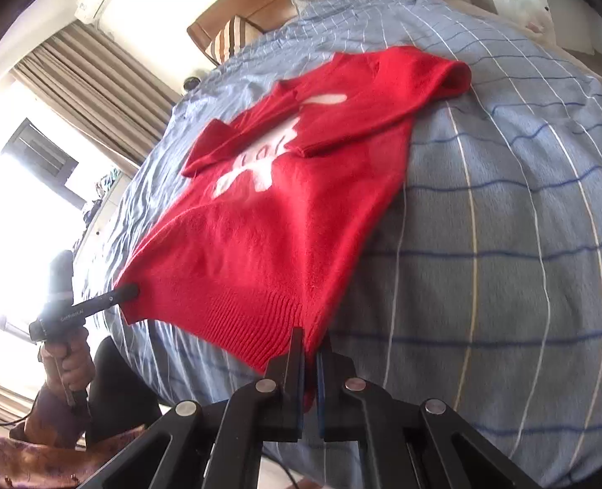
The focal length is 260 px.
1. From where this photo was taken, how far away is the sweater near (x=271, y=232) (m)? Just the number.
0.209
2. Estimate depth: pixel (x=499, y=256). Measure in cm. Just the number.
11.6
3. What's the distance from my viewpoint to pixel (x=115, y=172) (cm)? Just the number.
183.3
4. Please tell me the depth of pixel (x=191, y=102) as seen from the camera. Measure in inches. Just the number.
44.1
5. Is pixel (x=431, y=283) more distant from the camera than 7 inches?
no
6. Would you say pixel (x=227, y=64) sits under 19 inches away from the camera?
no
